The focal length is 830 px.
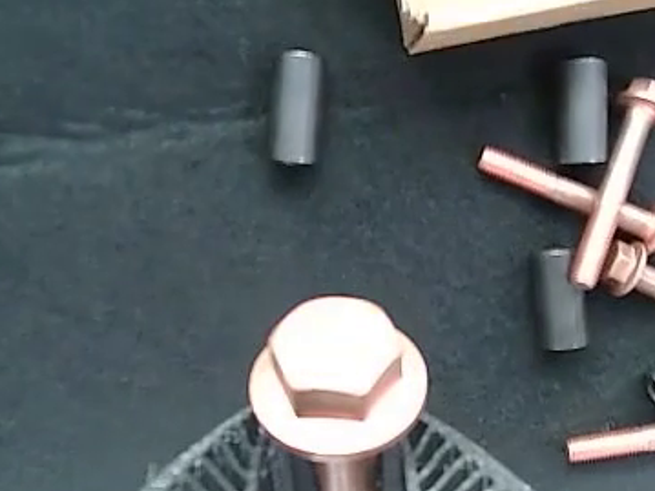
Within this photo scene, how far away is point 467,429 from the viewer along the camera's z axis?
288mm

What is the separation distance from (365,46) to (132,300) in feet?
0.38

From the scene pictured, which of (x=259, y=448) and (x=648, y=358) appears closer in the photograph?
(x=259, y=448)

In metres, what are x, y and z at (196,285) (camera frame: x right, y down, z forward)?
(-0.044, 0.014, 0.286)

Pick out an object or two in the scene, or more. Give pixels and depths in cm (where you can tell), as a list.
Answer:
- copper bolt (336, 407)
- lone sleeve (294, 108): 28.0 cm

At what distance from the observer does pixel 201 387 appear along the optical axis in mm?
285

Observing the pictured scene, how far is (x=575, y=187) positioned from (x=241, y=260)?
118 millimetres

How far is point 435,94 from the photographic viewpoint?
0.947 feet

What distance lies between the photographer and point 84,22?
286 mm

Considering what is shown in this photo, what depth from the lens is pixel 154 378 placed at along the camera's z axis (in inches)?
11.20

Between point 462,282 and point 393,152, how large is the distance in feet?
0.17

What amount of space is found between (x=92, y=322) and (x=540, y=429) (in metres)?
0.16

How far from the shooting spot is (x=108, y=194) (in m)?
0.29

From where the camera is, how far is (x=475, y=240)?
289mm

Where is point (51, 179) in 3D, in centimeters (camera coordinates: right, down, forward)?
(-9.0, -2.1, 28.5)

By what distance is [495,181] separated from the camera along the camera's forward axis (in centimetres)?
28.9

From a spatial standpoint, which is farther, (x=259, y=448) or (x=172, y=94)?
(x=172, y=94)

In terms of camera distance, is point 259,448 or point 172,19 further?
point 172,19
